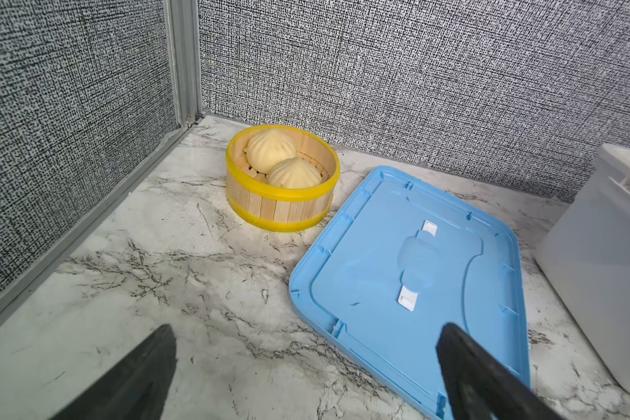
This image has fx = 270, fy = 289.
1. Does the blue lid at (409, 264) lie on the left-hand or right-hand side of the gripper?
My answer: right.
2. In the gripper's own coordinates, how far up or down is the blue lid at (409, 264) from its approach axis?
Shift 154 mm down.
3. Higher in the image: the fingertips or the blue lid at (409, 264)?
The blue lid at (409, 264) is higher in the image.
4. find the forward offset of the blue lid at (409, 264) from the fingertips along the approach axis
208 mm along the approach axis.
